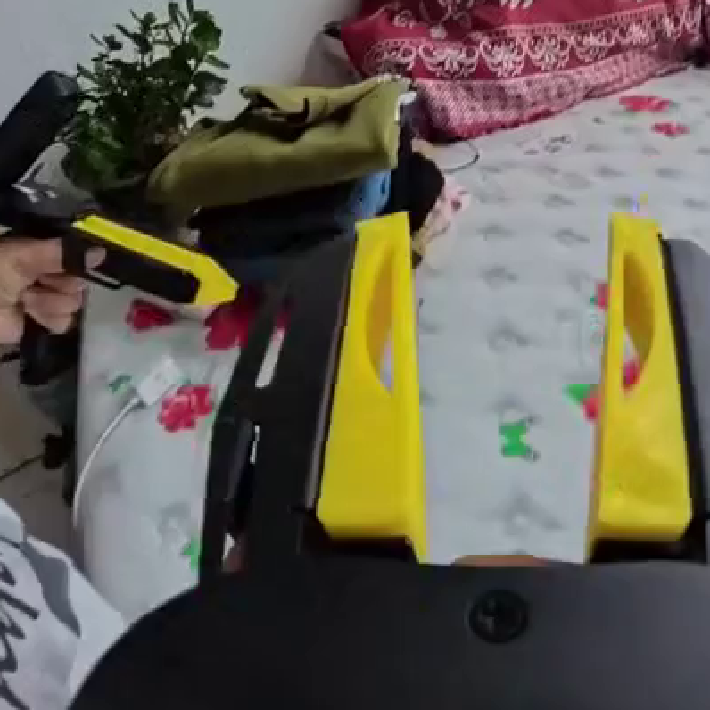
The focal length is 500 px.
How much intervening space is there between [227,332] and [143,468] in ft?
0.72

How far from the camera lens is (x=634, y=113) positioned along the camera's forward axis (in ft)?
2.94

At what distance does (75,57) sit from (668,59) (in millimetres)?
1584

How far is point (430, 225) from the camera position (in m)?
0.70

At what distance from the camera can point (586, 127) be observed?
0.90 meters

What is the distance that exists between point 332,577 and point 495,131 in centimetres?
109.9

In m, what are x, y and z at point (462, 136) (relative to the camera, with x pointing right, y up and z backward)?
(0.219, 0.460, -0.977)

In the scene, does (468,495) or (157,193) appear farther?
(157,193)

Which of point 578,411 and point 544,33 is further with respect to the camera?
point 544,33

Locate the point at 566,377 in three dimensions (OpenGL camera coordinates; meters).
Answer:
(0.211, -0.029, -0.483)

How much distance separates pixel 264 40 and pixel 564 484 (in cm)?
126.5

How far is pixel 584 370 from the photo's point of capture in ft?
1.58

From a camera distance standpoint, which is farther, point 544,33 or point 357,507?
point 544,33

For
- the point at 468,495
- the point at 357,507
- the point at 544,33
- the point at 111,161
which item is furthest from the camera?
the point at 544,33

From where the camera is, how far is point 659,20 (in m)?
0.94

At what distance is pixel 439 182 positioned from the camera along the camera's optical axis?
2.282ft

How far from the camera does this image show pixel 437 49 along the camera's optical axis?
91.5 cm

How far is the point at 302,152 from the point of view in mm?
560

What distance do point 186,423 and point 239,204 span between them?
28.0cm

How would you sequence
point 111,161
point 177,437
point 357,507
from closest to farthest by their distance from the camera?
point 357,507 < point 177,437 < point 111,161

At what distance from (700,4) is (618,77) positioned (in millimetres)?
396

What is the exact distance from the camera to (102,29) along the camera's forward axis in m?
1.00

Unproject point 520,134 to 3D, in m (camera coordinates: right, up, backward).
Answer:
(0.339, 0.460, -0.944)
